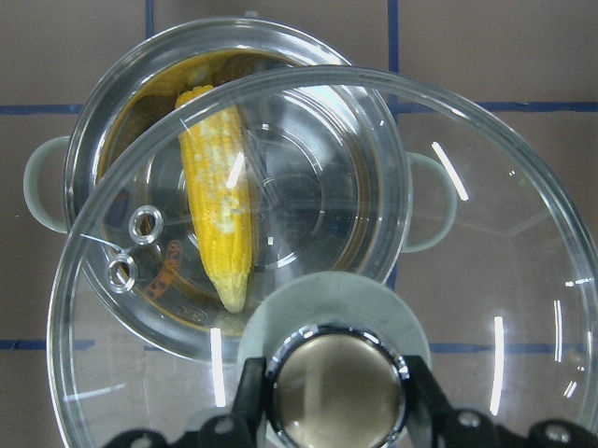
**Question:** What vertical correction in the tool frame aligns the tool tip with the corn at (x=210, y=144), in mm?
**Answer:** Up 99 mm.

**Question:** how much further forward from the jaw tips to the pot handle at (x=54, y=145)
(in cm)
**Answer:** Around 18.0 cm.

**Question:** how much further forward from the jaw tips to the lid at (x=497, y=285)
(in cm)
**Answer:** Around 26.1 cm.

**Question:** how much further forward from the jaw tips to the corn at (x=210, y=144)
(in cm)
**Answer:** Around 17.6 cm.

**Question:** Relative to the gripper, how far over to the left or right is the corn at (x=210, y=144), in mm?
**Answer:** Left 80 mm.

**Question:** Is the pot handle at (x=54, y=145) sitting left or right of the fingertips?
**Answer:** Left.

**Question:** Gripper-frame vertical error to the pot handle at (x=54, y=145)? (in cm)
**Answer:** Up 9.8 cm.

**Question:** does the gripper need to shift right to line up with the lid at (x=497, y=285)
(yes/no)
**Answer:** Yes.

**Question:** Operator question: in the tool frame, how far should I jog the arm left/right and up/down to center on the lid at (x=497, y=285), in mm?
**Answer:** Right 178 mm, down 31 mm.

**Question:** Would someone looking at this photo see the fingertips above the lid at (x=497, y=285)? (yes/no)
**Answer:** No.

